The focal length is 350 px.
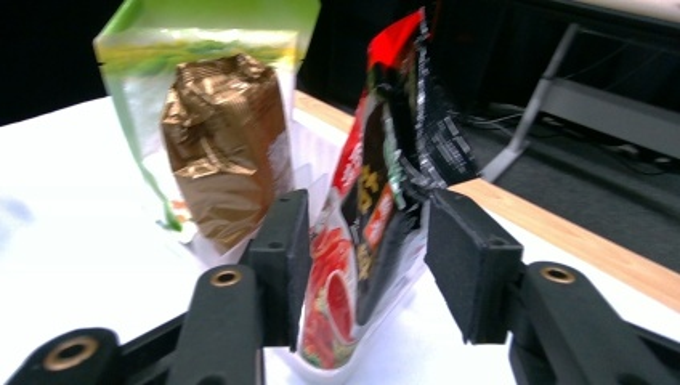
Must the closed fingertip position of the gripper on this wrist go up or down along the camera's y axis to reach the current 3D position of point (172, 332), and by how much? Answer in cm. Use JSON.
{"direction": "down", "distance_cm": 2.0}

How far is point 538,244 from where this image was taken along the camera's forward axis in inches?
13.87

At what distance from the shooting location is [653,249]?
4.182ft

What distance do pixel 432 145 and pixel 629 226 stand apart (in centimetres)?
166.2

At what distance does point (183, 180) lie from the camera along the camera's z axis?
0.201m

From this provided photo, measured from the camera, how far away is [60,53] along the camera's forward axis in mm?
1011

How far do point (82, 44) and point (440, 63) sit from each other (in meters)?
1.687

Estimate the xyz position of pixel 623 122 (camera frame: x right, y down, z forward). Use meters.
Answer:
(1.103, -0.271, 1.345)

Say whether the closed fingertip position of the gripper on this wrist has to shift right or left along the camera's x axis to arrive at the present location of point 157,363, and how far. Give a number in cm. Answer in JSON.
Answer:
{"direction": "left", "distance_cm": 4.2}

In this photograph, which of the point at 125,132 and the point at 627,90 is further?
the point at 627,90

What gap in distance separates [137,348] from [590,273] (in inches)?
15.29

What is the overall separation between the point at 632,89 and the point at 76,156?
194.9 centimetres

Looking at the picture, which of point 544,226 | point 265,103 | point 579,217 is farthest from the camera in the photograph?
point 579,217

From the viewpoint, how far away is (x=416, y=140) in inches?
4.89

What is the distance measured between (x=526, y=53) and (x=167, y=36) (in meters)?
1.979

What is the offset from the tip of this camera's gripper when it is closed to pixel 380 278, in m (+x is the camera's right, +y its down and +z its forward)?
(0.008, 0.029, 0.033)

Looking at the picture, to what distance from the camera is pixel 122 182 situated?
379mm

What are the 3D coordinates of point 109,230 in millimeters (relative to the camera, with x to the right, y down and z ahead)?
(-218, 36, 329)

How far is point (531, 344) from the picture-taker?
65mm

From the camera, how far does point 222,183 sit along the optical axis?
0.693 feet

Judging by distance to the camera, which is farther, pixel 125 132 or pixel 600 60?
pixel 600 60

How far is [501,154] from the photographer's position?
5.247ft

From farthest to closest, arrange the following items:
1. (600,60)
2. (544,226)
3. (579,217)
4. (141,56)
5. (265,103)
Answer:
1. (600,60)
2. (579,217)
3. (544,226)
4. (141,56)
5. (265,103)

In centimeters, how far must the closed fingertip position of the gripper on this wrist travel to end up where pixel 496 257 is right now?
4.9

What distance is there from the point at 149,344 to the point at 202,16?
0.240m

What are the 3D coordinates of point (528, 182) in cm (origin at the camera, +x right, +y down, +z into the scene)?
(82.7, -4.5, 151.8)

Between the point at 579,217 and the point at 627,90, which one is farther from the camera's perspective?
the point at 627,90
